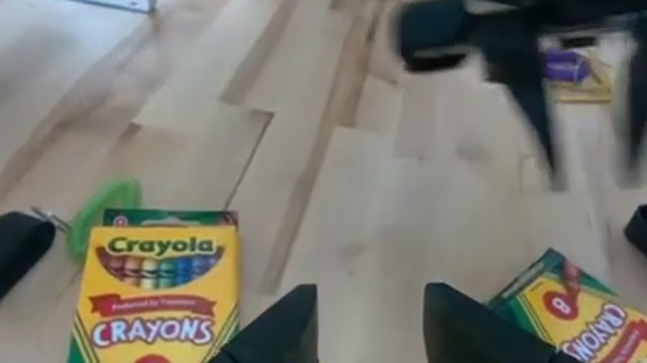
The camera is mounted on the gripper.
I need to know if the spot at (379,357) is closer than 10 centimeters to the camera. (yes/no)

No.

the depth at the spot at (80,24)?

~45.5 centimeters.

How far is the spot at (390,158) beyond the spot at (224,204) as seen from the camera?

~4.9 centimeters.

Find the distance between the spot at (60,181) and the camera.

~31.4 centimeters.

Is the separation between the spot at (29,324) and the camera under 10 centimeters? (yes/no)

No.

What's the camera depth reading for the spot at (0,324)?

~24.1 centimeters.

